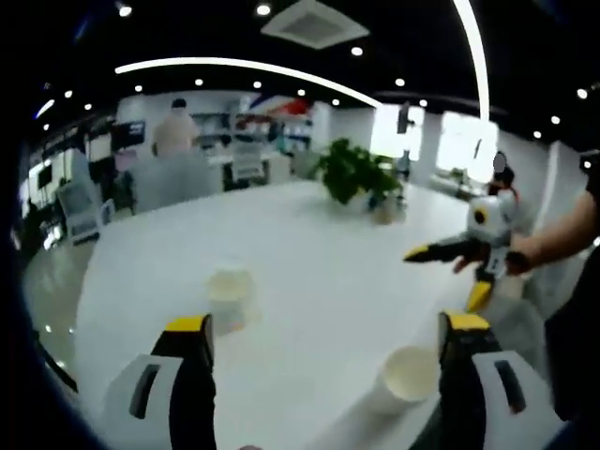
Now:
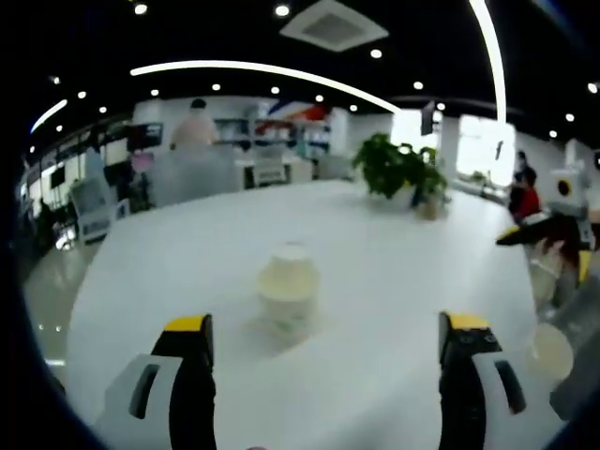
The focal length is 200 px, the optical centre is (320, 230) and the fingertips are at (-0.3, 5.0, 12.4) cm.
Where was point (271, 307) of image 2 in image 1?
[221, 308]
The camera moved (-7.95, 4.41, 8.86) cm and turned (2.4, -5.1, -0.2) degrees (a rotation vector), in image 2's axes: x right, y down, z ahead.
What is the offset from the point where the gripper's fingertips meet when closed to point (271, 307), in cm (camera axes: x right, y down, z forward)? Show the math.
Same point in image 1: (221, 308)
Lens distortion: too large to triangulate
Depth by eye ≈ 19.2 cm
Right of the camera ≈ -5.0 cm
Down from the camera ≈ 7.9 cm
From the fingertips = (right, down, depth) - fingertips = (-5.0, 7.9, 19.2) - (-0.3, 5.0, 12.4) = (-4.7, 2.9, 6.8) cm
Would closing now pinch that exact spot? no
